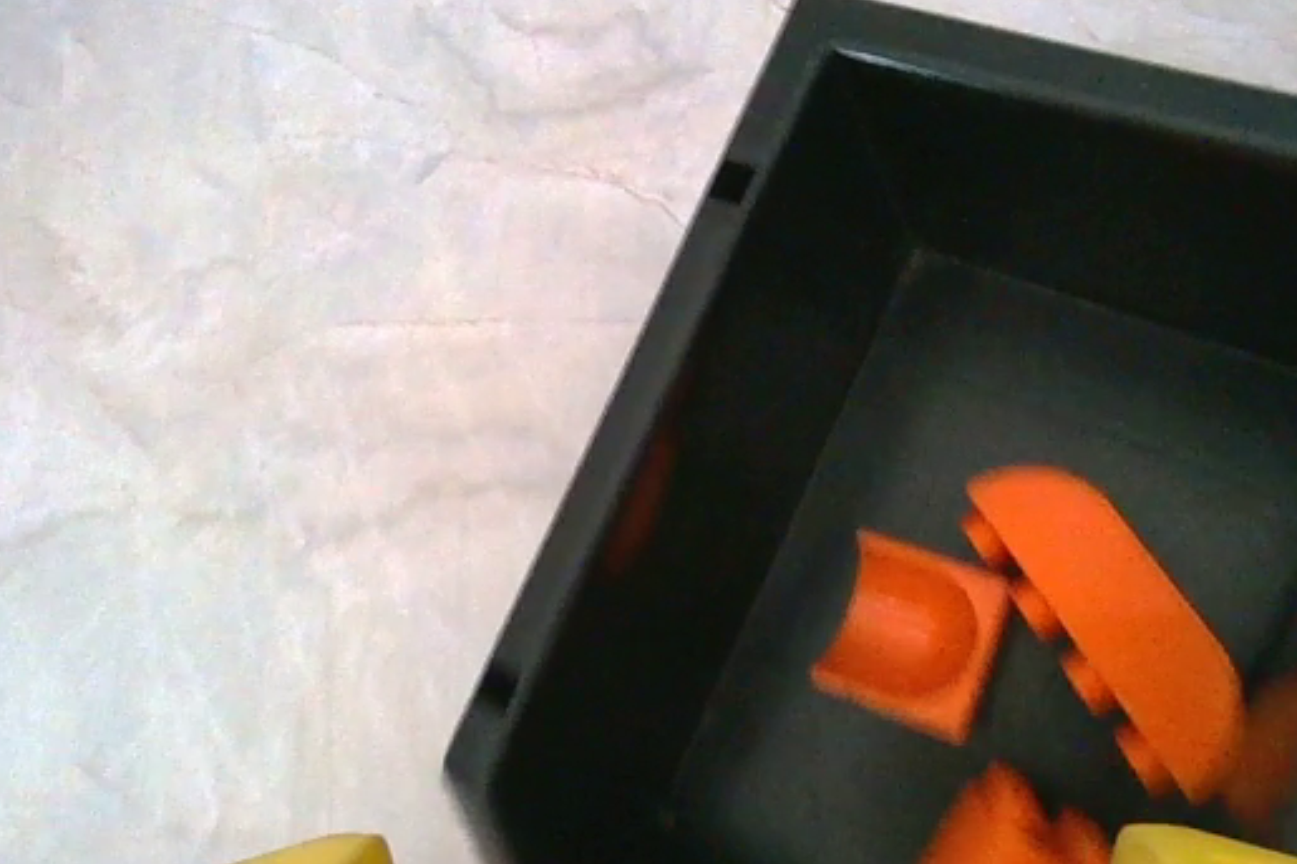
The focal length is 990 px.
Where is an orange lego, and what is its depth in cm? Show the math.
Pixel: (910, 656)
Opposite edges: (886, 714), (940, 557)
Size in pixels = sqrt((940 - 886)**2 + (714 - 557)**2) = 166 px
Physical size ~ 3.3 cm
Distance = focal length * physical size / size in pixels = 990 * 3.3 / 166 = 19.7 cm
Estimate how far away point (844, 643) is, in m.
0.21
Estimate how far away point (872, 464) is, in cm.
22.2
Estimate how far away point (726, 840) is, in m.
0.22
